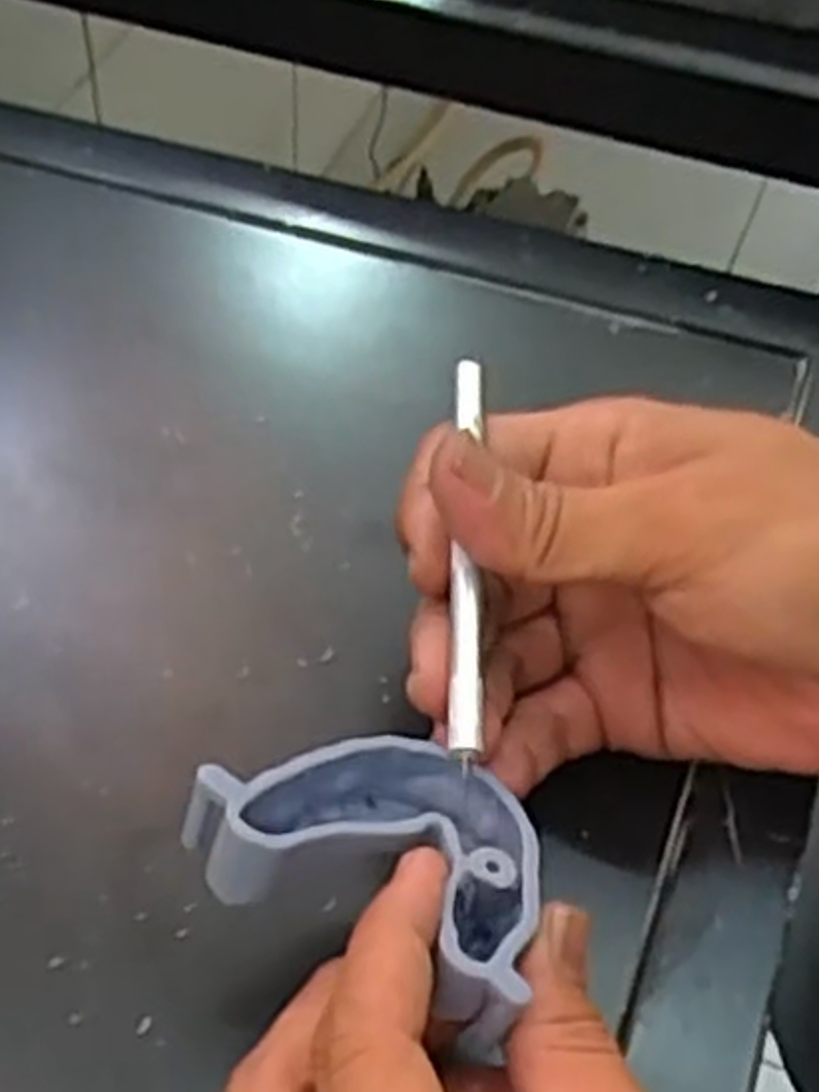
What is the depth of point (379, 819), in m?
0.27
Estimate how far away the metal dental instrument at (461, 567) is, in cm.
31.9
